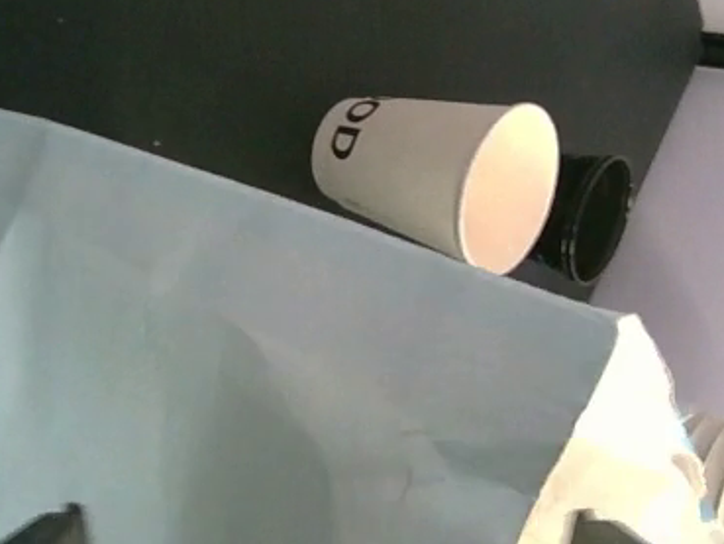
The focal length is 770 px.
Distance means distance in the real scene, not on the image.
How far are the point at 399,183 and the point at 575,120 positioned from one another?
337 millimetres

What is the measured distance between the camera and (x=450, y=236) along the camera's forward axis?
0.373 meters

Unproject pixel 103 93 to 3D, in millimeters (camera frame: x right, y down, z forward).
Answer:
(-110, -76, 322)

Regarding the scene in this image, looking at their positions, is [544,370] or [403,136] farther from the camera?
[403,136]

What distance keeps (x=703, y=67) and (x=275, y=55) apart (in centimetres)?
69.0

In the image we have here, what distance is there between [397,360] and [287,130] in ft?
0.974

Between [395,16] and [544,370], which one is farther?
[395,16]

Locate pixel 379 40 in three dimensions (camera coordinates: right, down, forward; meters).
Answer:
(0.010, -0.133, 0.446)

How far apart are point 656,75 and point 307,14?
1.643 feet

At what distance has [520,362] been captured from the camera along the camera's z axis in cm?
12.0

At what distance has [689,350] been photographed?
810mm

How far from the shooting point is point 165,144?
354 mm

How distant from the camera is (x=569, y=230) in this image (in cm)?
49.1

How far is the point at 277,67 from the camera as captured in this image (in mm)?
393

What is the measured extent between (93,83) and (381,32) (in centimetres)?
18.8

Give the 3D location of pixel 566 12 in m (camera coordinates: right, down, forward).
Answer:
(0.156, -0.199, 0.601)

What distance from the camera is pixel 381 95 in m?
0.463

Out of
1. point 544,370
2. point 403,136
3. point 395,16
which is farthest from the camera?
point 395,16

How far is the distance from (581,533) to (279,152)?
13.32 inches

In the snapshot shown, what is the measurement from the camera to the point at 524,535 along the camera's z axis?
0.111m

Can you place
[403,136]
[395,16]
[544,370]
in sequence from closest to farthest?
[544,370], [403,136], [395,16]

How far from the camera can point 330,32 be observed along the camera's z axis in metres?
0.414
